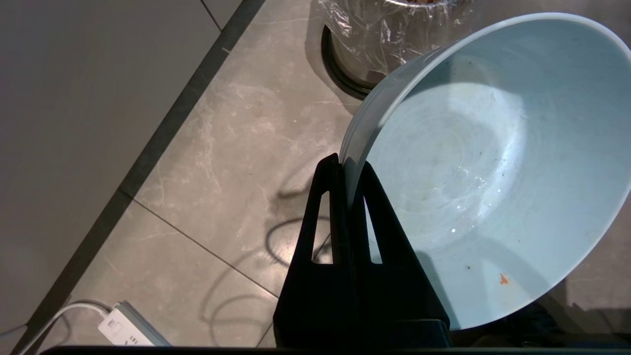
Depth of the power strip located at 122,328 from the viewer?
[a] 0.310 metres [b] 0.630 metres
b
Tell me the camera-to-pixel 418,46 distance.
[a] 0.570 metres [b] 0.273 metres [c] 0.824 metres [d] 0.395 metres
d
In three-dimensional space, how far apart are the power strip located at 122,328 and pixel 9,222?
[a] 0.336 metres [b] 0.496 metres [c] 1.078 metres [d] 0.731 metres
a
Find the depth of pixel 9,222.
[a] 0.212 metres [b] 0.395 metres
b
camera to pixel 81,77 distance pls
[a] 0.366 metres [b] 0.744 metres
a
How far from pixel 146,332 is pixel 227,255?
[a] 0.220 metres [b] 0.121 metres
a
